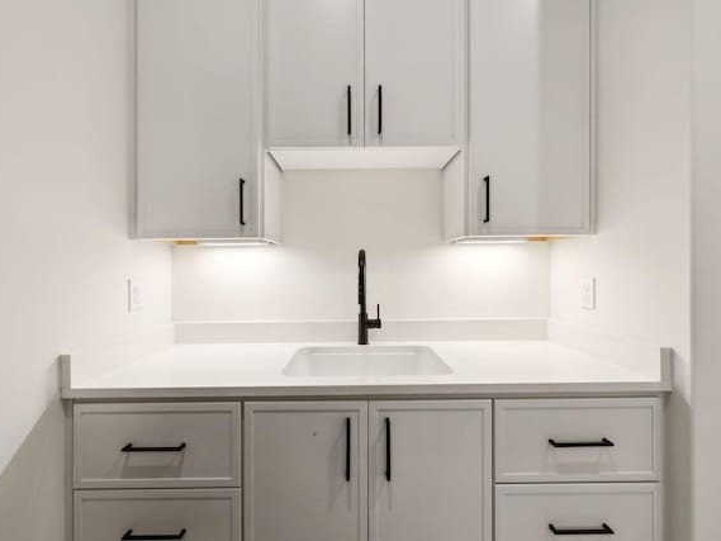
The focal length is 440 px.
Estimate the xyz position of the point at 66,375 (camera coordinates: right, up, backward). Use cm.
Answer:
(-84, -30, -125)

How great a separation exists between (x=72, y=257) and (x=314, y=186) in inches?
39.9

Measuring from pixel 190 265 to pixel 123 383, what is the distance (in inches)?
30.4

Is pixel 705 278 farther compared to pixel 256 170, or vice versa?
pixel 256 170

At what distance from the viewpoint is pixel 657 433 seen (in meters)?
1.31

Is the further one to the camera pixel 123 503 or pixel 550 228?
pixel 550 228

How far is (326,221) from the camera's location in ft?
6.60

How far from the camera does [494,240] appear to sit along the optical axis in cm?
183

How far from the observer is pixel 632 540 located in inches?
51.3

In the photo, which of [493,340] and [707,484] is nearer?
[707,484]

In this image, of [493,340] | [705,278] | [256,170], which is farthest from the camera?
[493,340]

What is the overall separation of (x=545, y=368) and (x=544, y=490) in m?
0.38

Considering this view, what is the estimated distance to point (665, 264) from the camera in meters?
1.30

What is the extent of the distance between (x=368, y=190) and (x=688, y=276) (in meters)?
1.23

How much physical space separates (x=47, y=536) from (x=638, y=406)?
5.59 ft

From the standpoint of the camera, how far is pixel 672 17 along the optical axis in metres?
1.28

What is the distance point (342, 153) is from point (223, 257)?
2.39 ft

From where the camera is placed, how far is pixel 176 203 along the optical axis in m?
1.60

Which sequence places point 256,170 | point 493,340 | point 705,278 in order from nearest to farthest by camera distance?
point 705,278 → point 256,170 → point 493,340

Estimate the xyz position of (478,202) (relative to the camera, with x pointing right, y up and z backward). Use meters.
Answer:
(0.43, 0.25, -1.62)

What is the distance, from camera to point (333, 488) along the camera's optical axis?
4.20 ft

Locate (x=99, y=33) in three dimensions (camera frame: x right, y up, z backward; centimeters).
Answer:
(-85, 77, -143)

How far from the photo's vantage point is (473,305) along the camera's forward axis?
2031 millimetres
